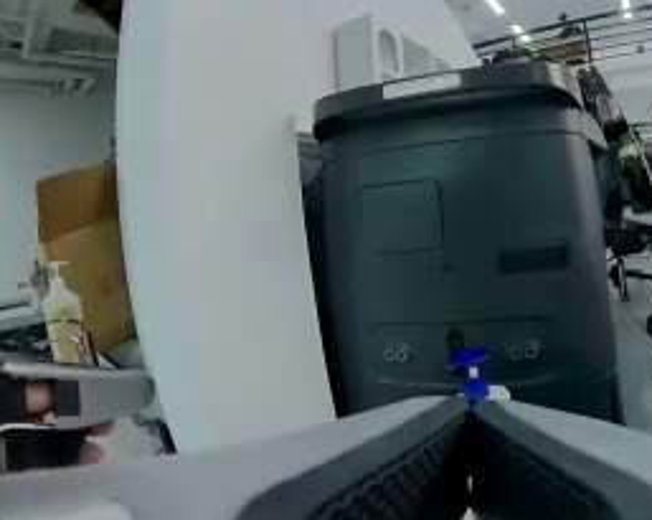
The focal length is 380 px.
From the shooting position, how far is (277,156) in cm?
66.7

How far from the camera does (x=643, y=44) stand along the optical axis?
3.628 m

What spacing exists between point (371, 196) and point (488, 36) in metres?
6.249

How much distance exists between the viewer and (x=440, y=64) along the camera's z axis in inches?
95.24

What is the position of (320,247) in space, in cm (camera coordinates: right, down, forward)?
(-1.1, -2.5, 79.7)

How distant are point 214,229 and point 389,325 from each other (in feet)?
1.100

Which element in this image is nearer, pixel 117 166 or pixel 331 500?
pixel 331 500

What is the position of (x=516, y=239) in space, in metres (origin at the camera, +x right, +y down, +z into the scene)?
(0.298, -0.029, 0.559)

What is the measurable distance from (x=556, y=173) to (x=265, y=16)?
57.6cm

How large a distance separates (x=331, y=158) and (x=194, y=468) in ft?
2.284

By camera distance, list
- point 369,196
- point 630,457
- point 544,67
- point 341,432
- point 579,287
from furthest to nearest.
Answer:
1. point 369,196
2. point 579,287
3. point 544,67
4. point 341,432
5. point 630,457

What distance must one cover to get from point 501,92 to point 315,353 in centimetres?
55.4

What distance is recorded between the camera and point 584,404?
0.545 m

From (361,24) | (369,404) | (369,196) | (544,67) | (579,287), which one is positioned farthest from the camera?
(361,24)

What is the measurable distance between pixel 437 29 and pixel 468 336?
3.070m

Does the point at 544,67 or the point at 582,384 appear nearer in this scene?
the point at 544,67

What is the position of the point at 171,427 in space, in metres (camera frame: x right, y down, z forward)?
(-0.295, 0.303, 0.722)

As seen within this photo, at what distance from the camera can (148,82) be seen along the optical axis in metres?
0.566

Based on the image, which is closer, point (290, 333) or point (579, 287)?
point (579, 287)

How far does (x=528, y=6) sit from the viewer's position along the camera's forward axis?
4621 millimetres

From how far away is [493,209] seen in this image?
57.0cm

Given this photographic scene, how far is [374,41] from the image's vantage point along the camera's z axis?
189.8cm

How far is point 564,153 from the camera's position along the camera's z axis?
1.712 feet
